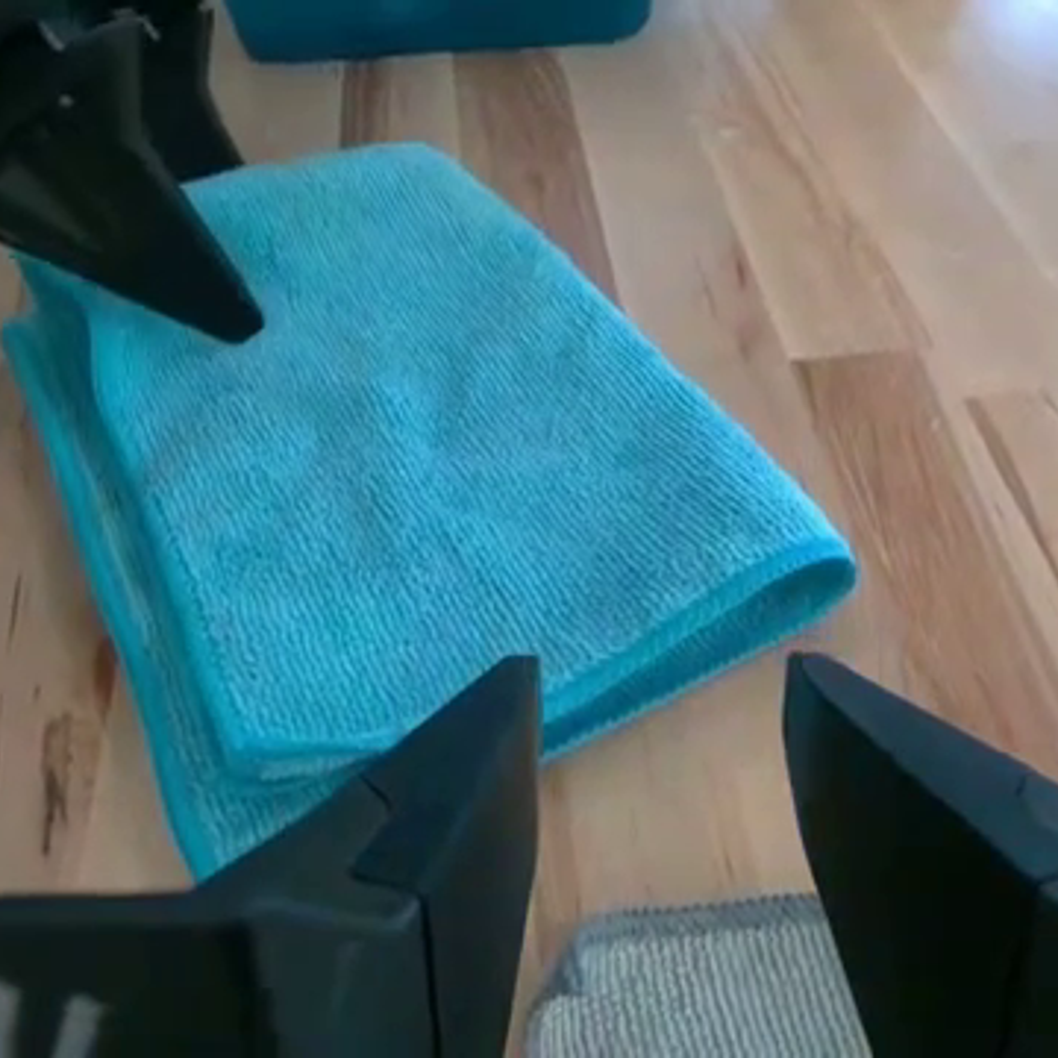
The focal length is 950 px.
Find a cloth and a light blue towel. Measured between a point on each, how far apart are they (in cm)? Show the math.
Cloth: pixel (706, 983), depth ≈ 17.2 cm
Light blue towel: pixel (427, 486), depth ≈ 22.1 cm
Gap across the image ≈ 10.9 cm
Depth gap = 22.1 - 17.2 = 4.9 cm
Distance = sqrt(gap across the image^2 + depth gap^2) = sqrt(10.9^2 + 4.9^2) = 12.0 cm
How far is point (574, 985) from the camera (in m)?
0.172
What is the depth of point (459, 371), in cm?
24.1
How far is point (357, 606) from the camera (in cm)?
20.4
